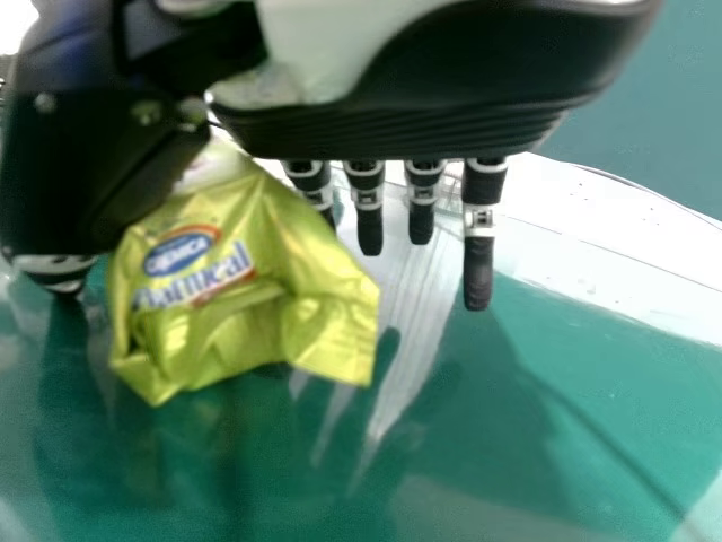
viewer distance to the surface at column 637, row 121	557 mm
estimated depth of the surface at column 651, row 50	518 mm
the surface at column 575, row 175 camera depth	575 mm
